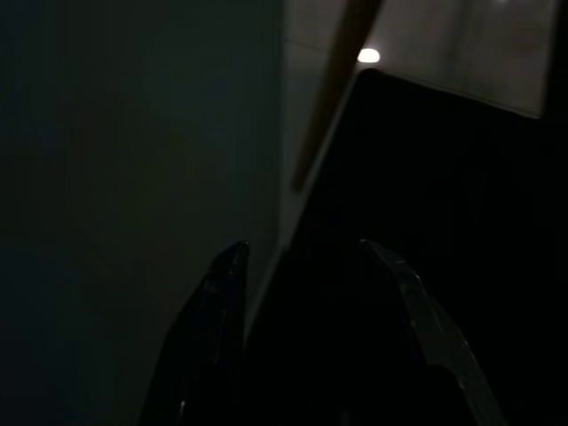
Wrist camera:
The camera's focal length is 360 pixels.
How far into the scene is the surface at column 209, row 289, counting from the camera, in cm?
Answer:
8.7
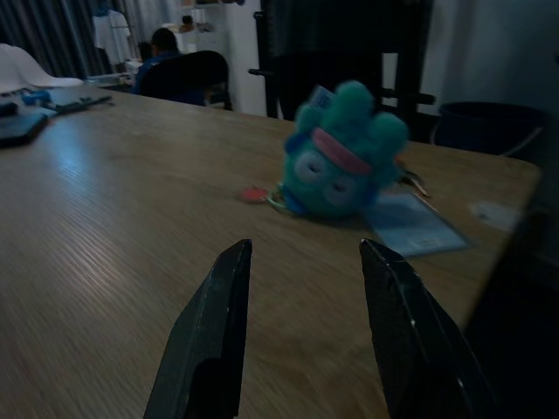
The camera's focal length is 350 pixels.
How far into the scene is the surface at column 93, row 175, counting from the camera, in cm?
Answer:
42.8
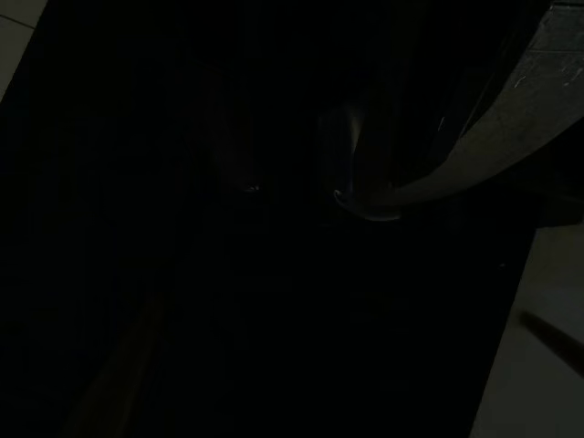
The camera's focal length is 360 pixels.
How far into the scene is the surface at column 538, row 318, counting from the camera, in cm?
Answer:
65.8
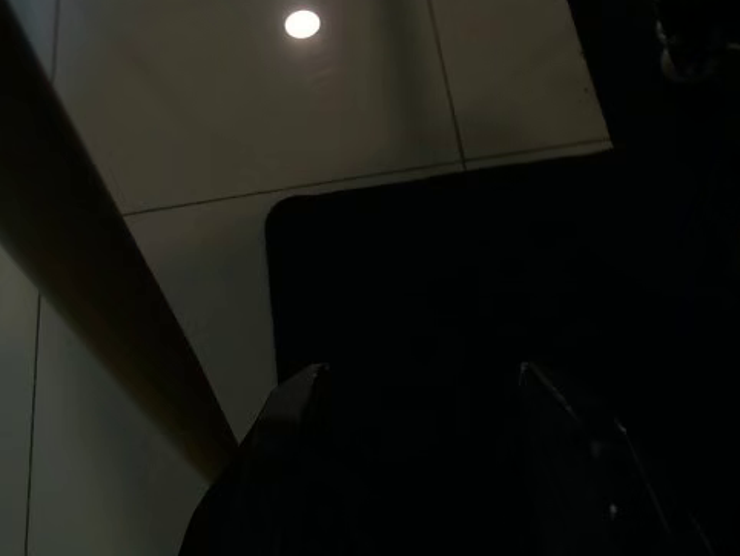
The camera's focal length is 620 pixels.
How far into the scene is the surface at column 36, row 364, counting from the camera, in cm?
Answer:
79.9
